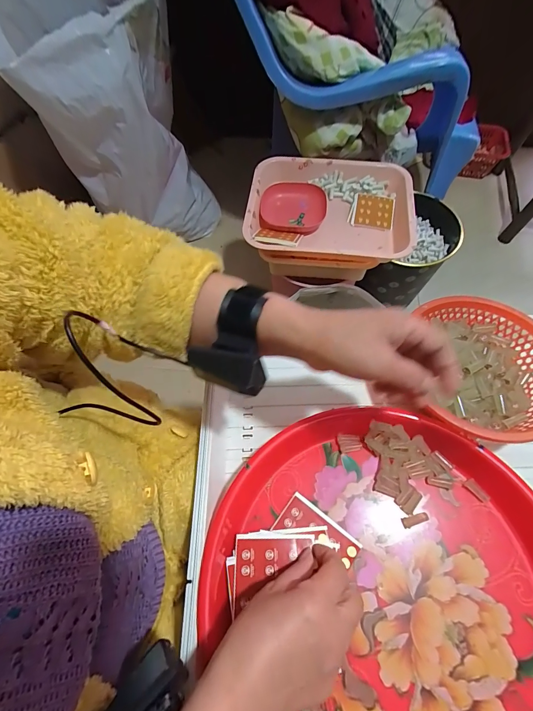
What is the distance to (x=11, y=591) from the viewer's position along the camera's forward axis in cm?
15.9

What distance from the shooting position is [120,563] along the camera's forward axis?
0.26m

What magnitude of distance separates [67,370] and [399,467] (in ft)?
1.32

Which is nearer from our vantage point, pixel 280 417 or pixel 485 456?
pixel 485 456

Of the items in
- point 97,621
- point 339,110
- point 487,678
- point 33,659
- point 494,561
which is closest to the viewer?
point 33,659

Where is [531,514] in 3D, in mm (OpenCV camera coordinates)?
(259, 155, 315)

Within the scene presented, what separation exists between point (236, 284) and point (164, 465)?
0.692 ft

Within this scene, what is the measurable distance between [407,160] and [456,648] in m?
0.88

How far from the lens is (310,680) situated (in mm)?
221

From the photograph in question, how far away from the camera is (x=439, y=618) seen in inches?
11.63

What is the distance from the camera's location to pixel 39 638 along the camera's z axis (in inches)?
6.53

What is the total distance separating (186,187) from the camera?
3.348 ft

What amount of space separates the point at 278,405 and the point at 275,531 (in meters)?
0.14

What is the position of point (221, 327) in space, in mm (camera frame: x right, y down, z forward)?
(-39, -24, 279)

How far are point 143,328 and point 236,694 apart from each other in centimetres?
26.7

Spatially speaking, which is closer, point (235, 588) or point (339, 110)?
point (235, 588)

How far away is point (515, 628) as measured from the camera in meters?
0.29

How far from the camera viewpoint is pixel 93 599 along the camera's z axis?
205mm

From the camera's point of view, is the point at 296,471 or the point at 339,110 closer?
the point at 296,471

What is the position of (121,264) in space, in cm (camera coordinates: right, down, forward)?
(-12.1, -7.6, 26.8)

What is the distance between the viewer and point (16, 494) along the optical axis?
0.16 m

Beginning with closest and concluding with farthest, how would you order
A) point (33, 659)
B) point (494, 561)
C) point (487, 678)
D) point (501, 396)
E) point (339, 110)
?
point (33, 659)
point (487, 678)
point (494, 561)
point (501, 396)
point (339, 110)

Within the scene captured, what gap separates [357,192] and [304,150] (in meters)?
0.18
